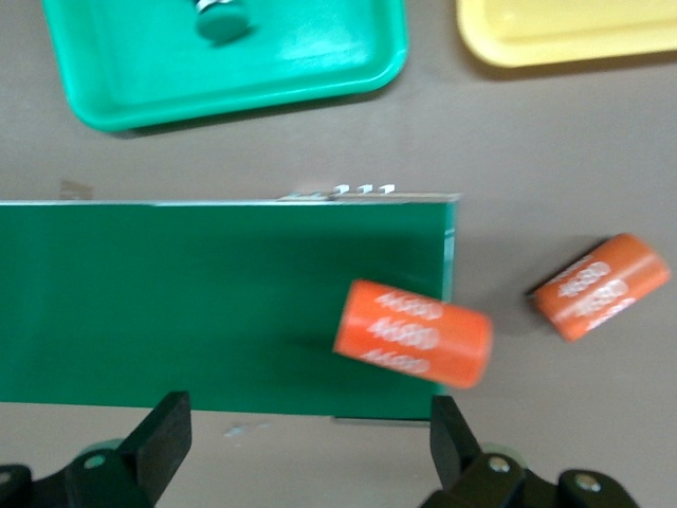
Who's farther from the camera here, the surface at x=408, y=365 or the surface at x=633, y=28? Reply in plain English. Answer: That's the surface at x=633, y=28.
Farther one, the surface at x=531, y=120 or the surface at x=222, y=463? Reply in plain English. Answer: The surface at x=222, y=463, by depth.
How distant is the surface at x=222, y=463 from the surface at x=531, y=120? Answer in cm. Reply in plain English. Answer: Looks like 39.9 cm.
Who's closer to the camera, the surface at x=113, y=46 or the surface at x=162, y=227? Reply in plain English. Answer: The surface at x=162, y=227 is closer.
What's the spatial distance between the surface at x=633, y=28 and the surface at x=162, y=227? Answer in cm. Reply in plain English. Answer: Looks like 34.5 cm.
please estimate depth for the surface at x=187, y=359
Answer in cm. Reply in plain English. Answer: Depth: 28.6 cm.
